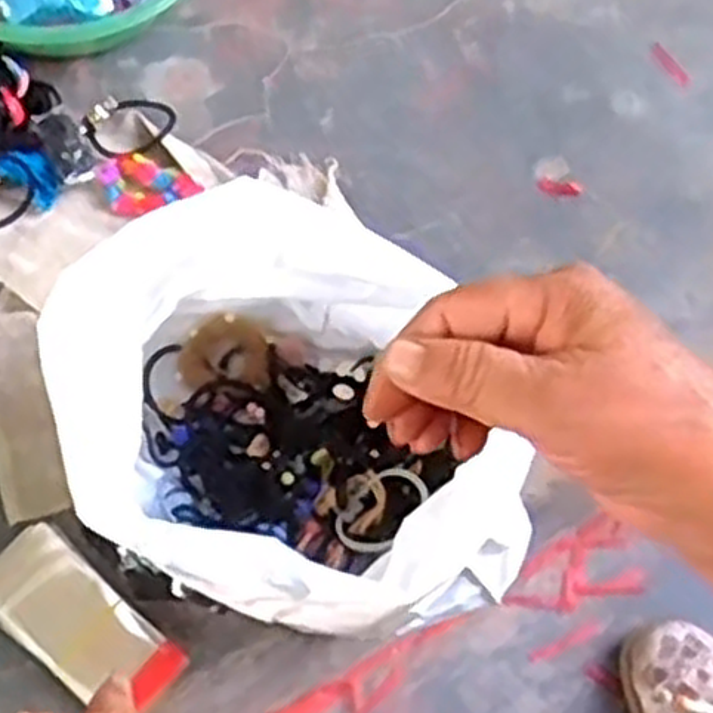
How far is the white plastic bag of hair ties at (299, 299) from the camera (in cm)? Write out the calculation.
Opposite edges: (60, 447), (532, 447)
Real size ≈ 27.2 cm
Apparent size = 532 − 60 = 472 px
Focal length ≈ 1030 px
Distance from the camera = focal length × real size ÷ apparent size = 1030 × 27.2 ÷ 472 = 59.4 cm
